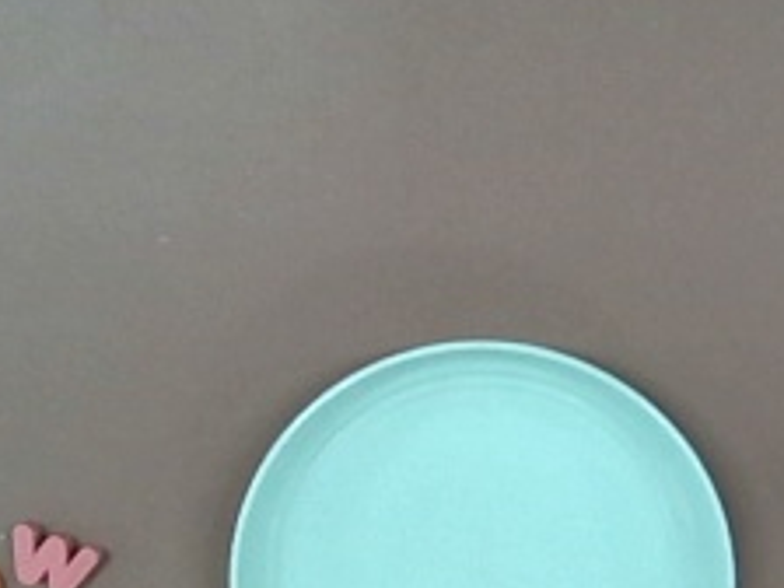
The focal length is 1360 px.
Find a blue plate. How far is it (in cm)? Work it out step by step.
Location: (481, 582)
Endpoints: (232, 584), (733, 584)
Span in pixels = 733 - 232 = 501 px
Actual span: about 19.9 cm
Depth = focal length * actual span / span in pixels = 1360 * 19.9 / 501 = 54.0 cm
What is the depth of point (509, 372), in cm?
53.5
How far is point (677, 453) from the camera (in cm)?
53.1
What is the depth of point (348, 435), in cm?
54.2
